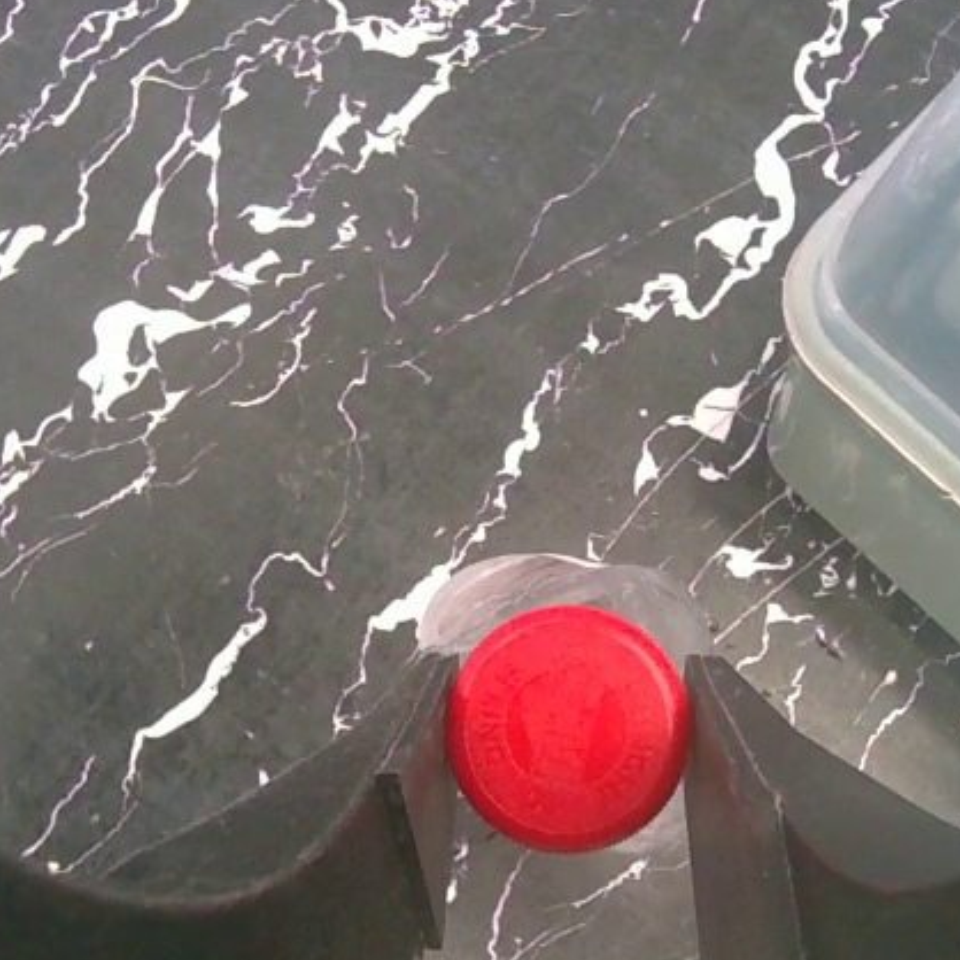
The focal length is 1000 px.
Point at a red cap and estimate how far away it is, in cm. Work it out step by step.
Pixel: (568, 697)
Endpoints: (569, 607), (569, 850)
Apparent span = 850 - 607 = 243 px
Real span ≈ 3.2 cm
Distance = focal length * real span / apparent span = 1000 * 3.2 / 243 = 13.2 cm
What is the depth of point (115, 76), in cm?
33.4
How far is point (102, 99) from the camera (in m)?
0.332
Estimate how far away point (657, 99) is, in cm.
33.9
